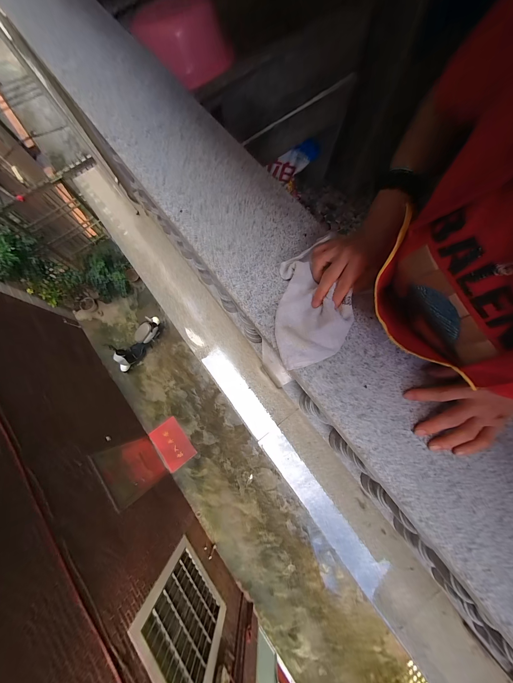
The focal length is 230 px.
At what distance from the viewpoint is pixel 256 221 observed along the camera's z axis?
0.396 metres

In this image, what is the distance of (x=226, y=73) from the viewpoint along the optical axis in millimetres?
752

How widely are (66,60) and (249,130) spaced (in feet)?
2.024

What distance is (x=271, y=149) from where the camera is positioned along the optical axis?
3.479ft

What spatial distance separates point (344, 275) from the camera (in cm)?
31.8

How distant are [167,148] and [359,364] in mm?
528

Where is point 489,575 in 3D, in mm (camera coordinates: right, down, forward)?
(272, 274, 269)

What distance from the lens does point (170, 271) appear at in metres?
1.354

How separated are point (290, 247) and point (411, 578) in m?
1.542

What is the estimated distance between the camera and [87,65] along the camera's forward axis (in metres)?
0.503

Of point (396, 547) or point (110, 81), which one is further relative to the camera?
point (396, 547)

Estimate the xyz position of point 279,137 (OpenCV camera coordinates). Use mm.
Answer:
(104, -920, 1033)

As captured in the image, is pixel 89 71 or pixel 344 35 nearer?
pixel 89 71

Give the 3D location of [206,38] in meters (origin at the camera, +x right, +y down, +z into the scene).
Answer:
(-0.194, -1.179, 0.893)

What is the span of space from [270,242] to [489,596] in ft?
1.749

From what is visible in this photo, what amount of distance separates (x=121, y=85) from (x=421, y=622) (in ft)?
6.782

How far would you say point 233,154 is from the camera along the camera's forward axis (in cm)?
43.2

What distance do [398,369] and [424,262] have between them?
0.161 metres

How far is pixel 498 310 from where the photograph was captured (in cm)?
19.5

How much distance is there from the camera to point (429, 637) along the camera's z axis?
959 mm

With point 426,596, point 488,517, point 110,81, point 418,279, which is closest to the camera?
point 418,279

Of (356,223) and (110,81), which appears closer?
(110,81)

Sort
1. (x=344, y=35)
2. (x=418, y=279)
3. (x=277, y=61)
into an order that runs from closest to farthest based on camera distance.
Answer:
(x=418, y=279) → (x=277, y=61) → (x=344, y=35)
